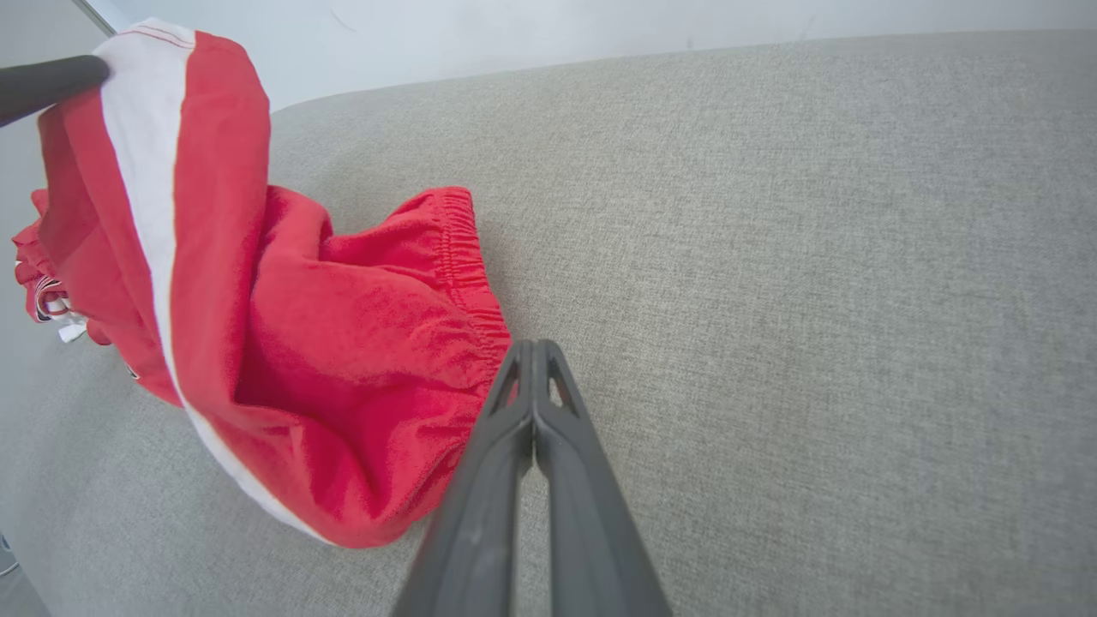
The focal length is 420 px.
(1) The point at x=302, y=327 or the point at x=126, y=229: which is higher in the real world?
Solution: The point at x=126, y=229 is higher.
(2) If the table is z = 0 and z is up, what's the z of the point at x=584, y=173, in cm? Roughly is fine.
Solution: It's 0 cm up.
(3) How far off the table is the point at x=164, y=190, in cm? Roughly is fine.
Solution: Its height is 8 cm.
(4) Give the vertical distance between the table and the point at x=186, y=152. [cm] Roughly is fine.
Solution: Its height is 9 cm.
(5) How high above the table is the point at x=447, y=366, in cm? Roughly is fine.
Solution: Its height is 4 cm.
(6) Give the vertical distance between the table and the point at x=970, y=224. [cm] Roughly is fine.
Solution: Its height is 0 cm.
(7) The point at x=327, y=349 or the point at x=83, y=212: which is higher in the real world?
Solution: The point at x=83, y=212 is higher.
